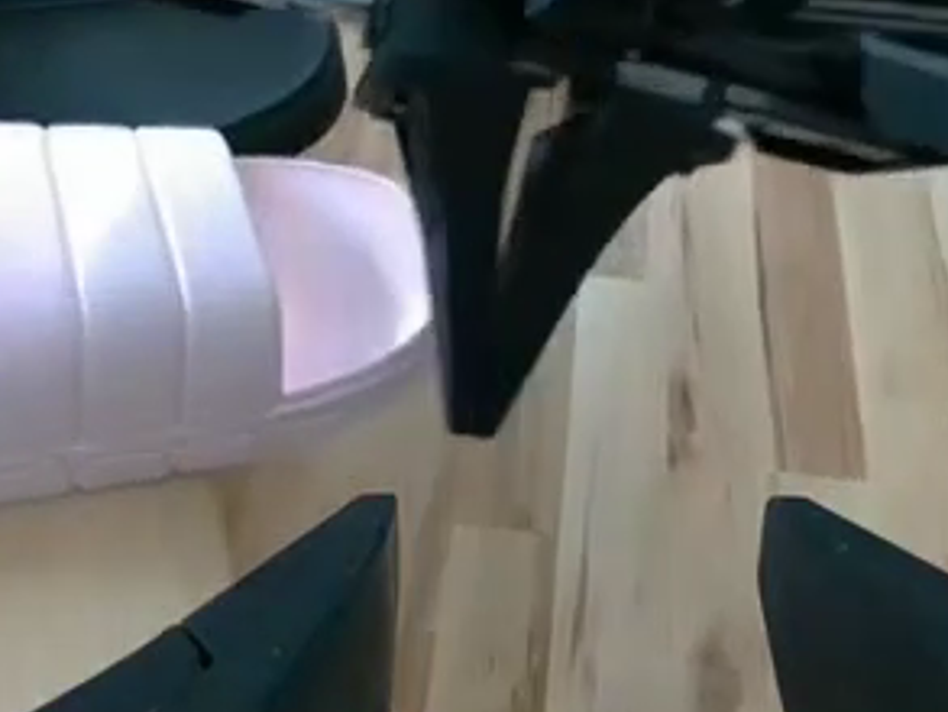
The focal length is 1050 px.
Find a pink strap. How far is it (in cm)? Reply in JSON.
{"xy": [186, 160], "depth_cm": 26.2}
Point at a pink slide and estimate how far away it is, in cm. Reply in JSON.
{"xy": [143, 312], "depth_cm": 24.1}
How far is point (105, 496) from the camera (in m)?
0.280
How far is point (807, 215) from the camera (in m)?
0.561
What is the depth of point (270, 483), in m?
0.452
